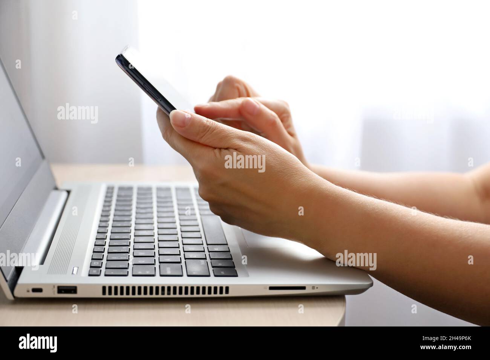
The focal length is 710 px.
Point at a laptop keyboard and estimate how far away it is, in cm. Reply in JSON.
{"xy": [159, 236], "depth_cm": 57.1}
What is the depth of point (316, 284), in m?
0.505
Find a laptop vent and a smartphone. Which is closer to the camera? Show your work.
Laptop vent: pixel (163, 291), depth ≈ 49.2 cm
Smartphone: pixel (151, 80), depth ≈ 56.8 cm
Compare the depths: 49.2 < 56.8
Closer to the camera: laptop vent
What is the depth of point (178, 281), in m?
0.495
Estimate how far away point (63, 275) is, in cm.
49.2
